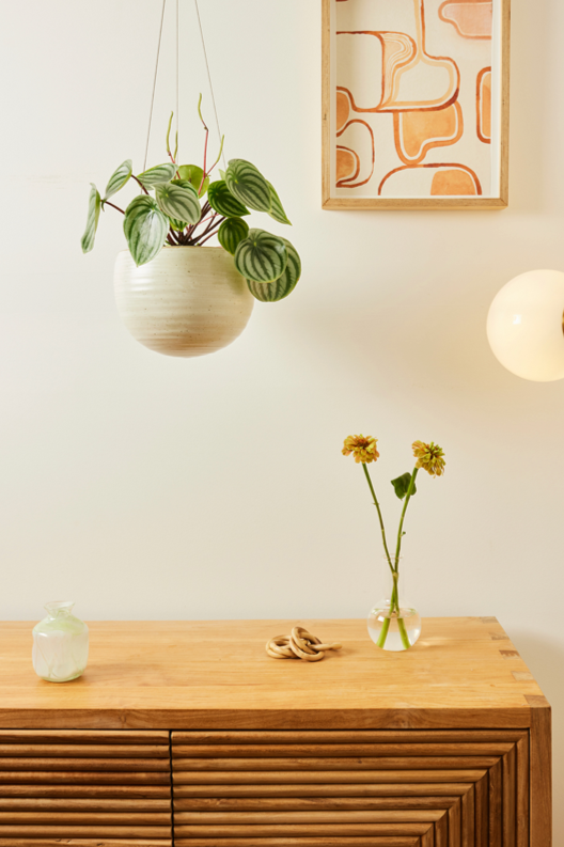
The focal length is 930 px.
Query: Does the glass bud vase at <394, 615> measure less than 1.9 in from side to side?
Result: Nope.
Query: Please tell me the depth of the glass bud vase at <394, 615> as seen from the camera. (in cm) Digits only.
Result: 132.9
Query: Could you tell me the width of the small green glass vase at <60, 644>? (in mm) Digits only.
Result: 73
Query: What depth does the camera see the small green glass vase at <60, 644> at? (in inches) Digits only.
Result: 48.9
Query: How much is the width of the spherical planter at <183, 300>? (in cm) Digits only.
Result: 18.8
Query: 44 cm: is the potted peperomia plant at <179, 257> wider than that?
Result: Nope.
